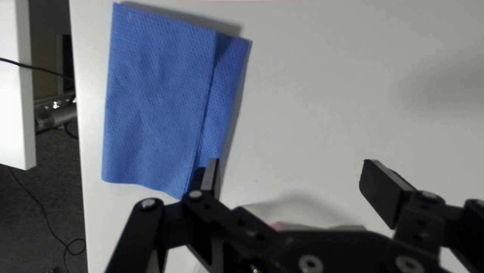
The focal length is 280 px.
Q: i wonder if the blue cloth seen at x=177, y=61 is wider than 2 inches
A: yes
